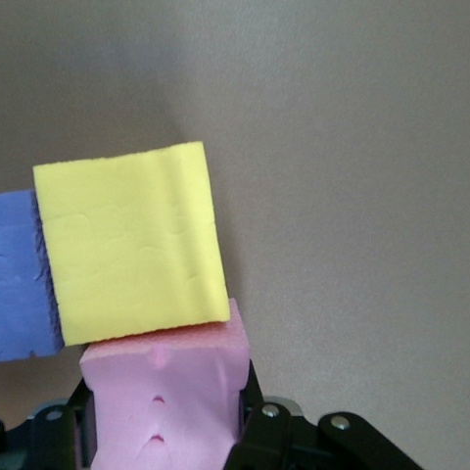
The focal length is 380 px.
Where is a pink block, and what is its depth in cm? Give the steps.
Position in the image: (167, 386)
Opposite edges: (95, 398), (245, 382)
Size in pixels = sqrt((245 - 95)**2 + (398 - 382)**2) = 151 px
Physical size ~ 5.3 cm
Distance from the camera = focal length * physical size / size in pixels = 380 * 5.3 / 151 = 13.3 cm
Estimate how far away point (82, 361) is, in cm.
13.0
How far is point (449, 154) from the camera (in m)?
0.186
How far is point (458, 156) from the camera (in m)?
0.186
